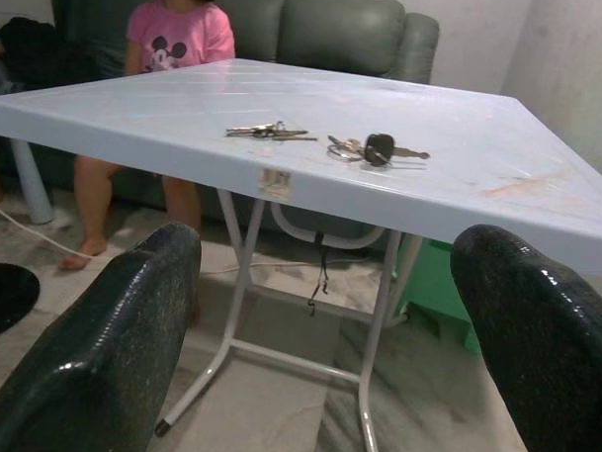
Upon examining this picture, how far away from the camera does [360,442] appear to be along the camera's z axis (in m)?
0.904

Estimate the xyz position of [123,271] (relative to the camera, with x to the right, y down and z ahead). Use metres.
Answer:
(-0.031, 0.008, 0.070)

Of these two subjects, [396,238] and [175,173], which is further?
[396,238]

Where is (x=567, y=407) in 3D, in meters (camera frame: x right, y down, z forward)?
(0.042, 0.029, 0.064)

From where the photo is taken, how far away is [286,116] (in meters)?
0.571

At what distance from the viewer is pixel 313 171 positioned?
1.283ft

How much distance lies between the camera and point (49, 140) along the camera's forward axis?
1.477 ft

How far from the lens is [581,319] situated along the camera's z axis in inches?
2.49

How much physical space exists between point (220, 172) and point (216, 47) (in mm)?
1034

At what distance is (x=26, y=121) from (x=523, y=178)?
568mm

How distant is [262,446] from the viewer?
2.869ft

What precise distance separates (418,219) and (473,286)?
296 mm

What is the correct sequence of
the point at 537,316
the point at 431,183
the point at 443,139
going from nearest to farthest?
the point at 537,316, the point at 431,183, the point at 443,139

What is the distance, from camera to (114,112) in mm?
495

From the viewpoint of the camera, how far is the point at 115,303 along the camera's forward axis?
63 millimetres

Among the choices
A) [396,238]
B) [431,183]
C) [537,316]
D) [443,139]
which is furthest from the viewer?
[396,238]

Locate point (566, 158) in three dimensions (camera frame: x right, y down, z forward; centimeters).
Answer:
(36.7, -9.3, 55.5)

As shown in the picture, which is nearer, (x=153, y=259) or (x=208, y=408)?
(x=153, y=259)

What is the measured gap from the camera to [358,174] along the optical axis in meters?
0.404

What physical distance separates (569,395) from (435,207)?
322 millimetres

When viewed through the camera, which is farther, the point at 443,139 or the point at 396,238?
the point at 396,238

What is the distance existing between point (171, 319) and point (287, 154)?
1.178ft

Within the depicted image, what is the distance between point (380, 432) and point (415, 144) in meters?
0.706
